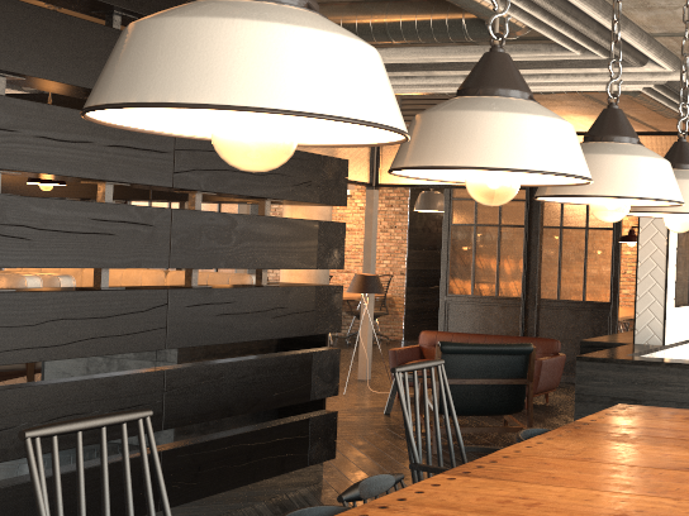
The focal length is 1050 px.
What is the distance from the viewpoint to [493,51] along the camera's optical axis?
6.10 feet

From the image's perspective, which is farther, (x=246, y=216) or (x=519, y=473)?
(x=246, y=216)

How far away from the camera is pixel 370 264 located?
38.9 ft

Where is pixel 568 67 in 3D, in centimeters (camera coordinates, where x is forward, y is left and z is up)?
(695, -147, 128)

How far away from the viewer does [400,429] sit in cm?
860

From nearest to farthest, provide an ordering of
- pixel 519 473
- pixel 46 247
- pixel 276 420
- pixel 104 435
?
pixel 104 435, pixel 519 473, pixel 46 247, pixel 276 420

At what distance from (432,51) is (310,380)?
2.30 meters

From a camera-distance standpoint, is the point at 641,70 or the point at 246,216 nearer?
the point at 246,216

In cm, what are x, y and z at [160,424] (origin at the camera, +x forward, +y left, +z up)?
(542, 82, -79)

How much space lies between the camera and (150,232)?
5305 millimetres

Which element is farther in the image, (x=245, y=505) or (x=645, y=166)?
(x=245, y=505)

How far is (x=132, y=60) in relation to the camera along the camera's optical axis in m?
1.20

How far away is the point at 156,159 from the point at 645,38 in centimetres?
280

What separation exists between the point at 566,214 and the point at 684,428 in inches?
322

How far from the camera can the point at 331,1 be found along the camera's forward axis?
7077 mm

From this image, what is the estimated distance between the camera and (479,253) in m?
12.4

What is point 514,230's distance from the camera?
1214 cm

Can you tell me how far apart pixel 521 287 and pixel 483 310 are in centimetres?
55

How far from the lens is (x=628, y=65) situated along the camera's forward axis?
22.0 ft

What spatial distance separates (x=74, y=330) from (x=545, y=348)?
19.5 ft

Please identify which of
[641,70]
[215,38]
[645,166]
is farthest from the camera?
[641,70]

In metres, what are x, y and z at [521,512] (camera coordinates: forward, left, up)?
(2.57, -0.43, -0.63)

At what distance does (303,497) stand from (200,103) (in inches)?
211
